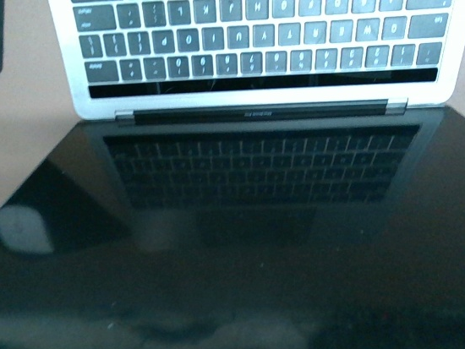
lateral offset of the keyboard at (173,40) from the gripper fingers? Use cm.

It comes to 2.3 cm to the left.

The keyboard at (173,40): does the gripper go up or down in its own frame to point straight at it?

It's up.

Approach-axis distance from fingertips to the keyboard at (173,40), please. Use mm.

Looks like 98 mm.

